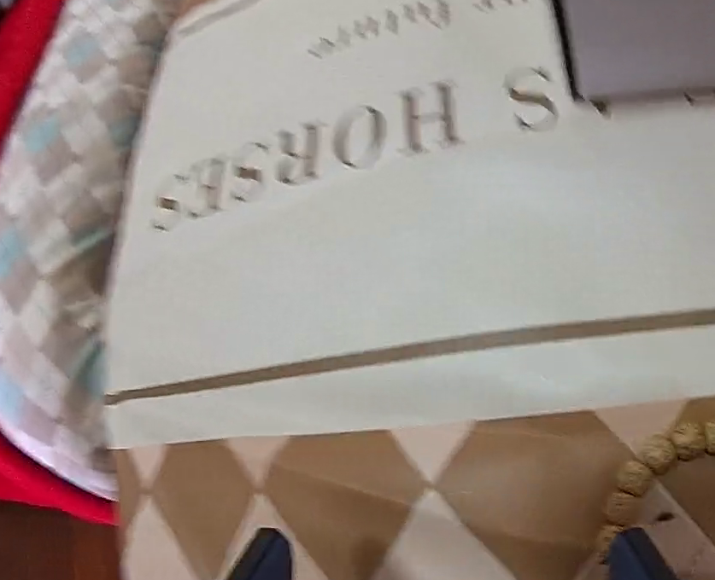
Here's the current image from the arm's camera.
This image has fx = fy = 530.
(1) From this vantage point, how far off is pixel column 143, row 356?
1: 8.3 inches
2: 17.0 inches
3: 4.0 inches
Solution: 1
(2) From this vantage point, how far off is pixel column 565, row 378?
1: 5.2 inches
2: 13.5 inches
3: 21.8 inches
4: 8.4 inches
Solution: 1
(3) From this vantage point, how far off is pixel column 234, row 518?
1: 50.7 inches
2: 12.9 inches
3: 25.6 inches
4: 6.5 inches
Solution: 4
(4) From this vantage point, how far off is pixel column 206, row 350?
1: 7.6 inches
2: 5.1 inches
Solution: 1
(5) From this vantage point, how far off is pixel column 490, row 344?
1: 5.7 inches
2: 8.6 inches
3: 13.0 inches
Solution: 1
